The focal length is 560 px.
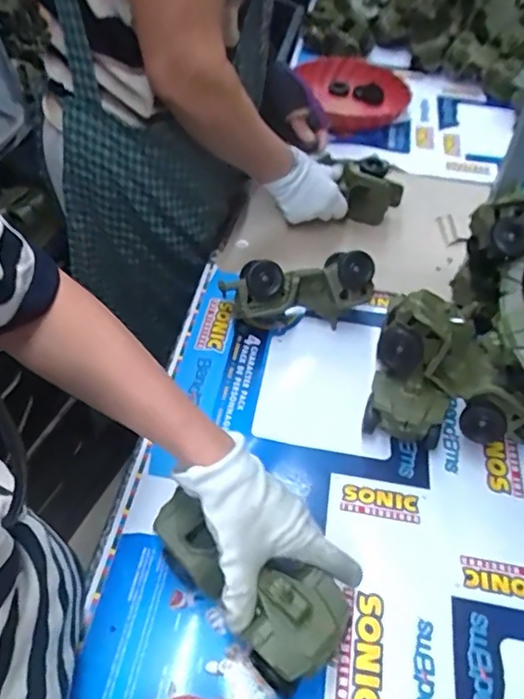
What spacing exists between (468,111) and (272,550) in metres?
1.041

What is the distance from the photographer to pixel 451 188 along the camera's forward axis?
34.88 inches

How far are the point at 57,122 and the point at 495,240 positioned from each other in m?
0.542

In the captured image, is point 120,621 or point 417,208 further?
point 417,208

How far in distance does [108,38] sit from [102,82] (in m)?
0.049

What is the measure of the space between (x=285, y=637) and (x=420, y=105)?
1036mm

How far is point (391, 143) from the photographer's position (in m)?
1.052

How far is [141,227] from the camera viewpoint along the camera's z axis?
0.745 m

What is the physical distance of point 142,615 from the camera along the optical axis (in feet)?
1.607

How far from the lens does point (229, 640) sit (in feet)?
1.566

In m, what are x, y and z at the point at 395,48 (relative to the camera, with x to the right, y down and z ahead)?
(0.307, -0.691, 1.271)

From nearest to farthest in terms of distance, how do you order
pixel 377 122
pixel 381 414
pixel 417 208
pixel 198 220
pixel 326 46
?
pixel 381 414 → pixel 198 220 → pixel 417 208 → pixel 377 122 → pixel 326 46

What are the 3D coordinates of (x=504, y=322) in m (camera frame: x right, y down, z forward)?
(0.219, -0.024, 0.501)

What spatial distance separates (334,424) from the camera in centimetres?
68.4

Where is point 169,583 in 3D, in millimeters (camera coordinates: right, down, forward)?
(-84, 213, 507)

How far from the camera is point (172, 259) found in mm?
791

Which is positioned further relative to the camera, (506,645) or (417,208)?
(417,208)

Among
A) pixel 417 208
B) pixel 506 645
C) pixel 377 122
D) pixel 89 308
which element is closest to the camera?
pixel 89 308

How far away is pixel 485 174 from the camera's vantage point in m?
0.966

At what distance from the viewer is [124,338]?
0.421 m

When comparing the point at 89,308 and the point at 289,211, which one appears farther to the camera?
the point at 289,211

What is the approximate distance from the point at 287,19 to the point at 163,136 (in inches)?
28.99

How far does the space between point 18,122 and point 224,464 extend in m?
0.810
